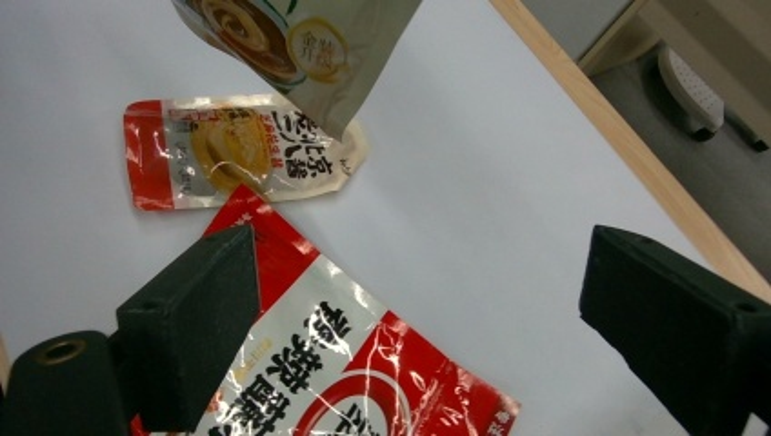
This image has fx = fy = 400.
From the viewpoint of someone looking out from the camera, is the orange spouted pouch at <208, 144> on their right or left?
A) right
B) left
B
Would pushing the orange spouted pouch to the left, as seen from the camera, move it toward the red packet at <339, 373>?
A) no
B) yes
A
